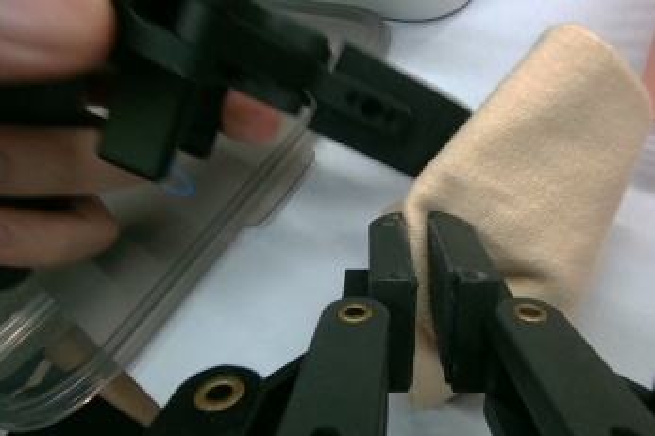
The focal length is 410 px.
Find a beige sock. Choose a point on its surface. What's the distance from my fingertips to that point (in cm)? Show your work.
Where the fingertips would meet: pixel (416, 257), depth: about 11.2 cm
Beige sock: pixel (527, 174), depth: about 9.1 cm
Ahead = object depth - fingertip depth = 9.1 - 11.2 = -2.1 cm
Right of the fingertips: about 2.3 cm
Down from the fingertips: about -2.0 cm
Total distance = sqrt(ahead^2 + right^2 + down^2) = sqrt((-2.1)^2 + 2.3^2 + (-2.0)^2) = 3.7 cm
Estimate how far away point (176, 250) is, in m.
0.161
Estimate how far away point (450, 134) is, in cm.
10.7
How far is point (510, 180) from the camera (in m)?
0.091
